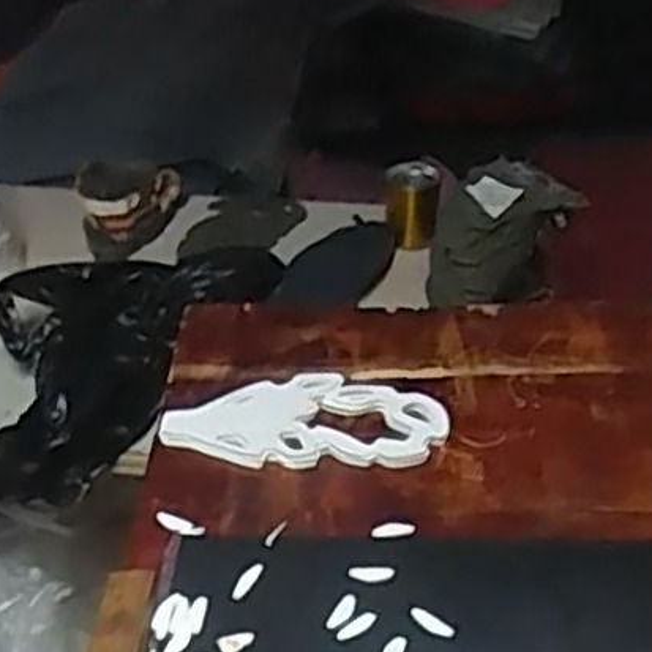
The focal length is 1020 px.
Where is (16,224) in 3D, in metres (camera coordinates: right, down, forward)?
(-0.412, -0.132, 1.370)

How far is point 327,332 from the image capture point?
94.6 cm

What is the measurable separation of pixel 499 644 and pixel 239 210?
952 mm

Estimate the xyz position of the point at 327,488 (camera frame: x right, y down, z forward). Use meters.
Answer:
(0.001, 0.127, 0.782)

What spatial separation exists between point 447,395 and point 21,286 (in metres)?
0.52

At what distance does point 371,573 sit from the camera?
2.260 feet

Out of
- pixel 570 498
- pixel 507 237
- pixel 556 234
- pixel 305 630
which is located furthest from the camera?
pixel 556 234

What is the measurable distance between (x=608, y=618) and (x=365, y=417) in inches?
10.71

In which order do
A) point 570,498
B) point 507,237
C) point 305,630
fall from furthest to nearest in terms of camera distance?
1. point 507,237
2. point 570,498
3. point 305,630

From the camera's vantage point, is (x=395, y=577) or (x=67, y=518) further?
(x=67, y=518)

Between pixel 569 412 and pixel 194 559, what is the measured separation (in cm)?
33.6

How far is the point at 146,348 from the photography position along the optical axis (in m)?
1.12

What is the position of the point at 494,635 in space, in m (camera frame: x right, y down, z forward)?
(0.108, 0.198, 0.636)

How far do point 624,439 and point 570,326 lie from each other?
0.16m

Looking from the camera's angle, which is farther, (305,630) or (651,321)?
(651,321)

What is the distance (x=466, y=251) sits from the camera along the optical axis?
1115 millimetres

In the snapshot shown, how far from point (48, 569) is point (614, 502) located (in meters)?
0.84

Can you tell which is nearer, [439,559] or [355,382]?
[439,559]

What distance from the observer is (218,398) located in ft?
2.81

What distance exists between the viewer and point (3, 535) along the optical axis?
1.33 m

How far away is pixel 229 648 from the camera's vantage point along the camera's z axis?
0.64 meters

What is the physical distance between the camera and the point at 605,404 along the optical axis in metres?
0.84

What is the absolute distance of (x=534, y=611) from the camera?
652mm
